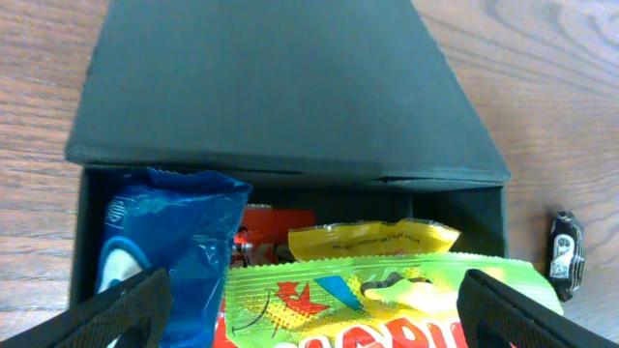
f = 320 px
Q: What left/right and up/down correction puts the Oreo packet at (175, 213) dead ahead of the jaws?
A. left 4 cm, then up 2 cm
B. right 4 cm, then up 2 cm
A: A. left 4 cm, then up 2 cm
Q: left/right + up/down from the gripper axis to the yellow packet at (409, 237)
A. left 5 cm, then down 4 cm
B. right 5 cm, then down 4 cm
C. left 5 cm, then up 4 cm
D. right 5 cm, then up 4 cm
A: B. right 5 cm, then down 4 cm
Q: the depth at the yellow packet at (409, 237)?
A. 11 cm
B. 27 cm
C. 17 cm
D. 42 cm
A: C. 17 cm
